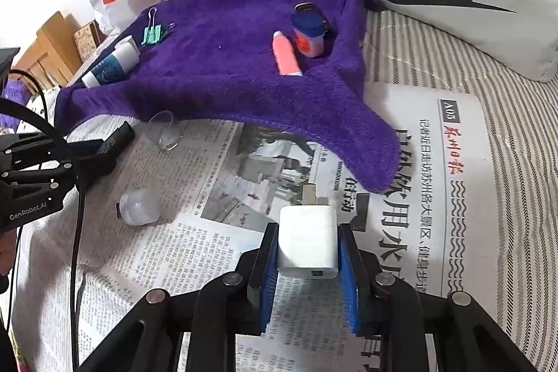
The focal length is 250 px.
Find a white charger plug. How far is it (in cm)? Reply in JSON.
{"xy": [308, 227], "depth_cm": 10.5}
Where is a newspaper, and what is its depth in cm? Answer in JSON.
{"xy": [432, 229], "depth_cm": 12.0}
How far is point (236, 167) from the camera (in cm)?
15.8
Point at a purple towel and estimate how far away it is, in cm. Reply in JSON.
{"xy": [215, 67], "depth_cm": 21.1}
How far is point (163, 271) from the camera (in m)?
0.123
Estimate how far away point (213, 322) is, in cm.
5.7
